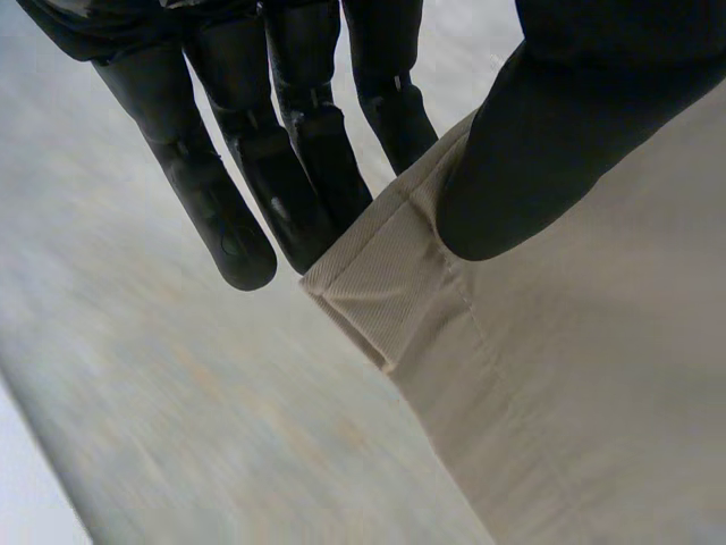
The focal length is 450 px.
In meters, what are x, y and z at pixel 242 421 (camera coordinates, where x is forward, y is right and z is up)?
(0.568, -0.156, -0.186)

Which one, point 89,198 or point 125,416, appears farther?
point 89,198

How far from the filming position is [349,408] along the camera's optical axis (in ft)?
1.814

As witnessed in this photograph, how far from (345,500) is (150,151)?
62.0cm

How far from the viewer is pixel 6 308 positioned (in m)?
0.685

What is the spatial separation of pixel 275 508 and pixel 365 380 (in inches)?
7.25

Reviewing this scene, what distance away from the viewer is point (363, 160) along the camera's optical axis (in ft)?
2.205

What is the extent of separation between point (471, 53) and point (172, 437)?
2.342 feet

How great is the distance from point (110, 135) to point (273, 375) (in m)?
0.527

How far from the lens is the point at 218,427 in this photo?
22.48 inches

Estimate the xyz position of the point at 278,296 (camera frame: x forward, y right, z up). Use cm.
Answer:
(61.7, -11.8, -2.8)

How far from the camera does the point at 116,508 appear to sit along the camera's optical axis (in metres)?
0.559

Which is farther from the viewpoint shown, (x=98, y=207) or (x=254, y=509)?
(x=98, y=207)

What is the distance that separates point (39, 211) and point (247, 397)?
1.637ft

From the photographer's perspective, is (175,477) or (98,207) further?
(98,207)

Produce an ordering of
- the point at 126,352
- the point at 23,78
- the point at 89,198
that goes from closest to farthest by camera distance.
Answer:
the point at 126,352
the point at 89,198
the point at 23,78

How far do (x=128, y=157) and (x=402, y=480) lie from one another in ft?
2.171

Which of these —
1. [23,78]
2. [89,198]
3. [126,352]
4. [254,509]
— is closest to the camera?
[254,509]

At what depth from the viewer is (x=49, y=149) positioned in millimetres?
779

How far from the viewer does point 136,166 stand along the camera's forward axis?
2.411 feet

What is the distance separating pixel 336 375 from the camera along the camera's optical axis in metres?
0.569

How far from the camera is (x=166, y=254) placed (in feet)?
2.193

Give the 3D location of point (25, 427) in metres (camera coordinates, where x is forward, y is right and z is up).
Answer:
(0.616, -0.473, -0.211)
